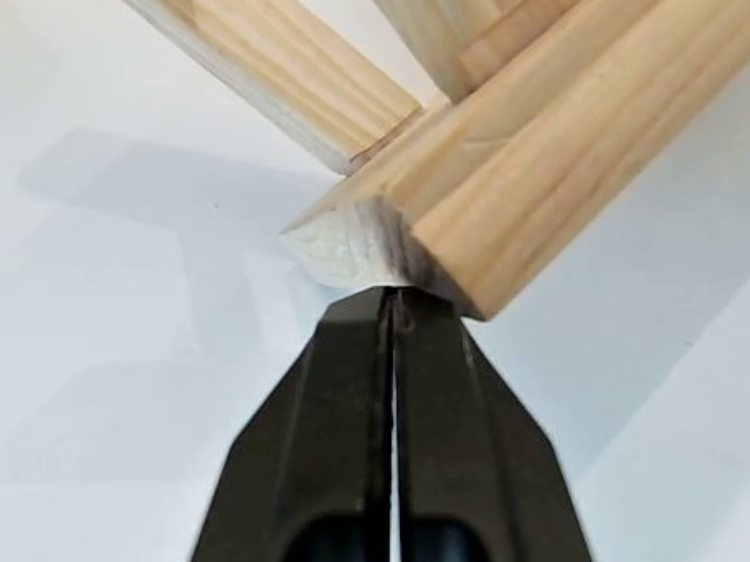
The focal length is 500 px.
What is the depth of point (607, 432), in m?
0.16
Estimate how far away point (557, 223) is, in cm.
8.6
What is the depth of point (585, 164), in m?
0.09
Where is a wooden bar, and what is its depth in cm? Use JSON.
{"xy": [466, 207], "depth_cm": 8.1}
